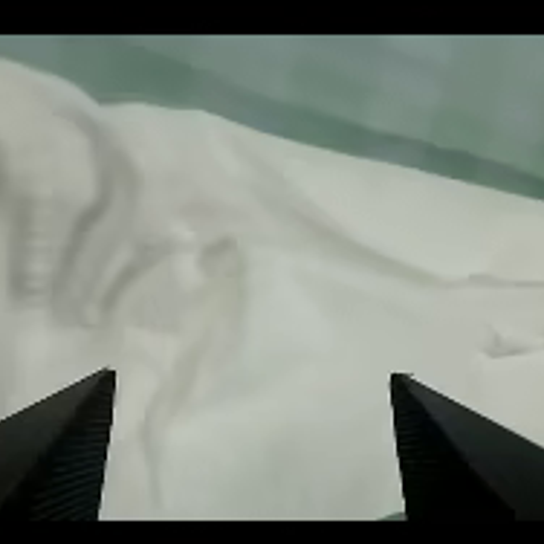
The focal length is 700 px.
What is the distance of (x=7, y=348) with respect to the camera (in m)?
0.208

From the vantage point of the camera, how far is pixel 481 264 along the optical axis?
350 mm

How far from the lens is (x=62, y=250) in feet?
0.682

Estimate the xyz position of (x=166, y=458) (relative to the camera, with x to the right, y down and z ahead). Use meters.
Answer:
(-0.041, 0.072, 0.265)

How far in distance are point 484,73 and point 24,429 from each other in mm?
267

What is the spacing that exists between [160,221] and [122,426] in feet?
0.253

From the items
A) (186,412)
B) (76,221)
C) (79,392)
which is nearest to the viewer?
(79,392)

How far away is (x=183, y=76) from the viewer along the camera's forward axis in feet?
0.697

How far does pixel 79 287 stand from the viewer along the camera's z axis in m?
0.216

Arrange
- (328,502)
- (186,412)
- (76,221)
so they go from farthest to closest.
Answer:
(328,502), (186,412), (76,221)

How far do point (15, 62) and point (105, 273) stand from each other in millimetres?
69

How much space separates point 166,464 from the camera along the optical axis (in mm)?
266

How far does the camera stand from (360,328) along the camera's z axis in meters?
0.309

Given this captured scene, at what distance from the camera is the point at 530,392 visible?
1.400 feet

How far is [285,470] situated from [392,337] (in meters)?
0.079

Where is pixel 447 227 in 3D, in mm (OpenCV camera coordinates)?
(81, -21, 323)

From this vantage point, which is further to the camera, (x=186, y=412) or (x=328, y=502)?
(x=328, y=502)

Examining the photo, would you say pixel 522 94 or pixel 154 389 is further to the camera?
pixel 522 94

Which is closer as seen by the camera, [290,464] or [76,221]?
[76,221]

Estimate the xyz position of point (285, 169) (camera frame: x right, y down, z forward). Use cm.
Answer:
(0.5, -3.7, 25.0)

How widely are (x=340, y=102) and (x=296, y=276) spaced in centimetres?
6.8

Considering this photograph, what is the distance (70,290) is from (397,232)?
0.148 meters

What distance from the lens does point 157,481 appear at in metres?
0.267
